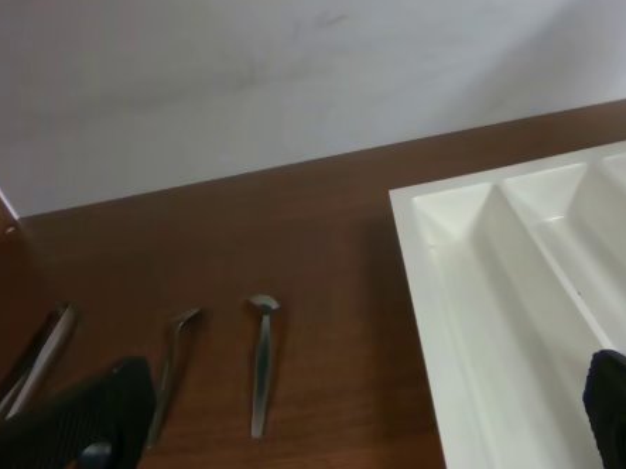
Can you tell me the distance from the gripper's fingers to the slim metal utensil near x=266, y=304?
A. 17.1 centimetres B. 30.9 centimetres
Answer:
B
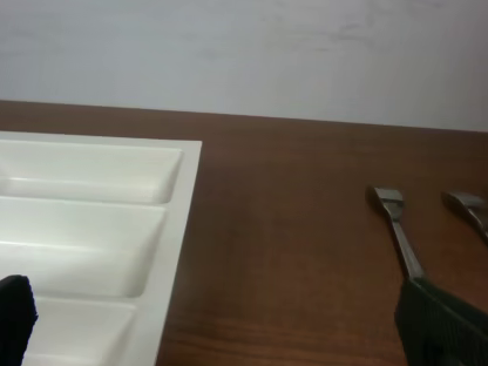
Can you tell me the distance from the gripper's fingers to the slim metal utensil near x=463, y=203?
A. 41.1 centimetres B. 17.2 centimetres C. 26.6 centimetres
Answer:
A
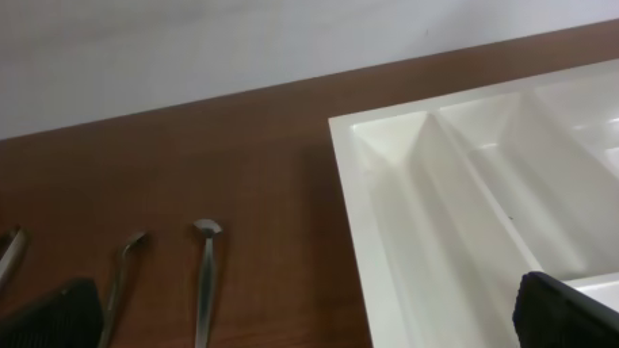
Can you tell me the distance from the gripper's fingers to the slim metal utensil near x=206, y=225?
A. 31.3 centimetres B. 19.7 centimetres
Answer:
A
